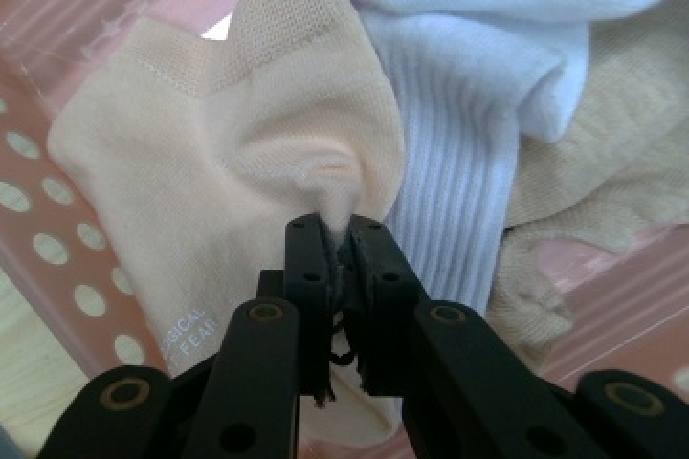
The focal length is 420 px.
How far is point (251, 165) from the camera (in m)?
0.103
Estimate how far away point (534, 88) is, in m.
0.075
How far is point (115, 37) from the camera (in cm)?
12.5
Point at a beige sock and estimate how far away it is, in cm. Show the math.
Location: (221, 138)
Edge pixels: (105, 227), (381, 74)
Size in the image = sqrt((381 - 105)**2 + (227 - 74)**2) = 316 px
Real size ~ 7.7 cm
Distance from the camera = focal length * real size / size in the image = 420 * 7.7 / 316 = 10.2 cm
